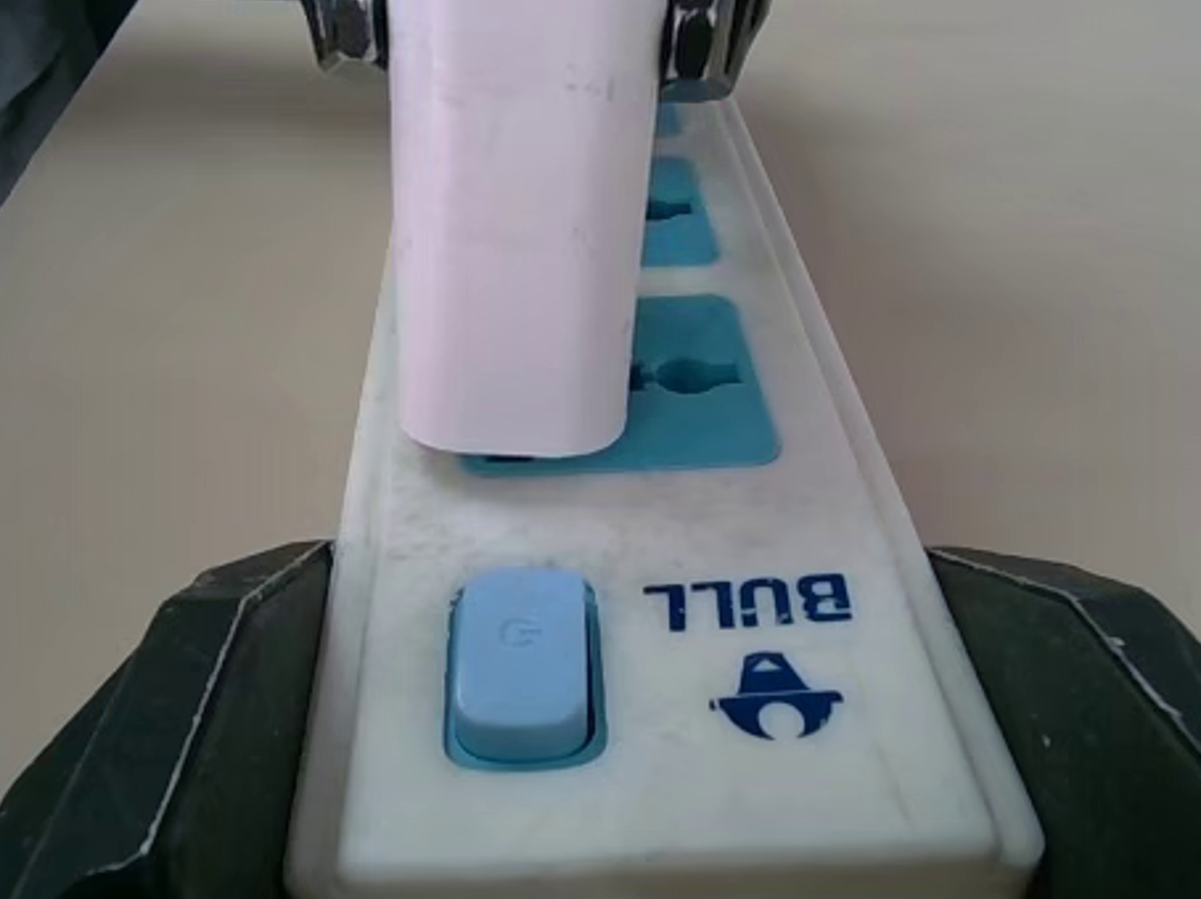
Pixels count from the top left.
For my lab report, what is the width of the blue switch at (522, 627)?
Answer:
Approximately 11 mm.
